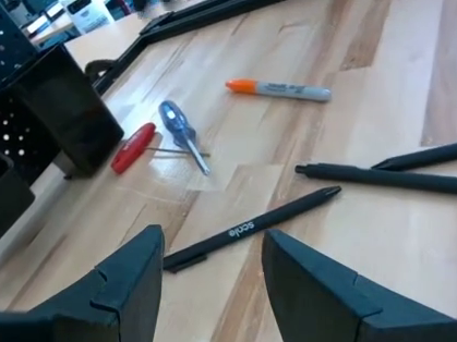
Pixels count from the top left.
1. Check whether the orange-capped marker lies right of the TCP.
A. No
B. Yes
B
2. Vertical misalignment, gripper frame, to the orange-capped marker: how much and which way?
A. 0.02 m down
B. 0.02 m up
B
3. What's the camera depth reading for the orange-capped marker?
A. 0.36 m
B. 0.17 m
A
